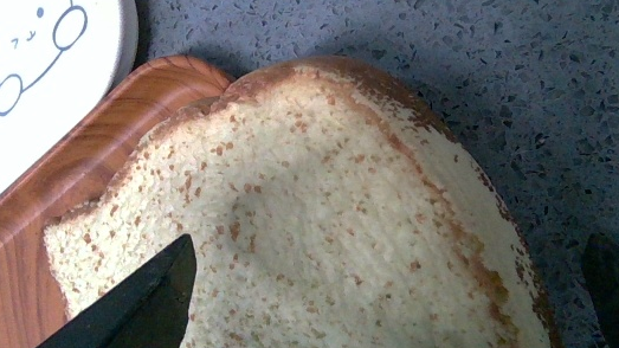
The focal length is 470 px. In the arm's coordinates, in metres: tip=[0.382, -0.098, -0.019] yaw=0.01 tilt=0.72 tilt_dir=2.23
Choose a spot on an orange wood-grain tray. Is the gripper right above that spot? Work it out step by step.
Orange wood-grain tray: pixel (12, 301)
Where the gripper would land: (377, 246)
Offset right in the image ≈ -0.173 m
Offset up in the image ≈ -0.044 m
Image right, in the arm's axes = (cos(yaw), sin(yaw)) = (cos(0.01), sin(0.01)) = (1.000, 0.010)
Image up, in the arm's axes = (-sin(yaw), cos(yaw)) = (-0.010, 1.000)
Move = offset right × image right + offset up × image up = -0.173 × (1.000, 0.010) + (-0.044) × (-0.010, 1.000) = (-0.173, -0.046) m
Goal = tip + move = (0.382, -0.098) + (-0.173, -0.046) = (0.209, -0.144) m
Length of the move = √((-0.173)² + (-0.046)²) = 0.179 m
Lined up (within 0.02 m)? 0.179 ≥ 0.02, so no
